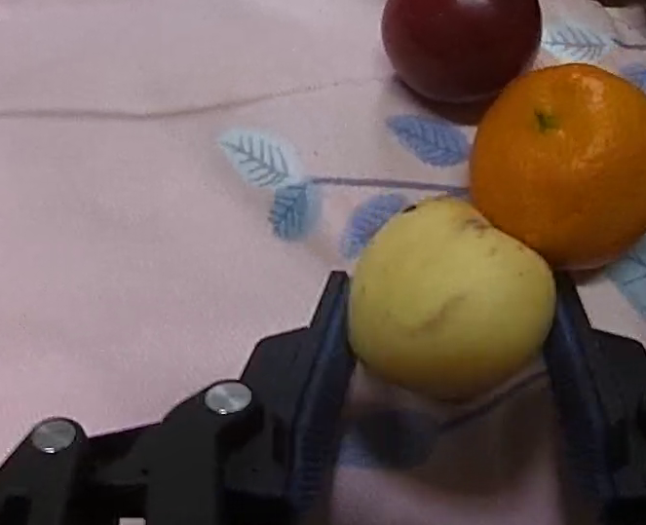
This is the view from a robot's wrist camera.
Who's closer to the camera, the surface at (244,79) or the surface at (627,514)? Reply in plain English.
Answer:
Pretty sure it's the surface at (627,514).
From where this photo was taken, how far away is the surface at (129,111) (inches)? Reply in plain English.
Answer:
Estimated at 6.3 inches.
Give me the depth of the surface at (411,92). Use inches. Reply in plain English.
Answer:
Maybe 6.0 inches.
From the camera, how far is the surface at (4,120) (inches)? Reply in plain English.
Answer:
I'd say 6.5 inches.
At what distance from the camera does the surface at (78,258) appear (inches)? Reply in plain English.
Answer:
Its depth is about 5.7 inches.
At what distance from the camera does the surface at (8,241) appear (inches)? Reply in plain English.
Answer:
5.9 inches from the camera.
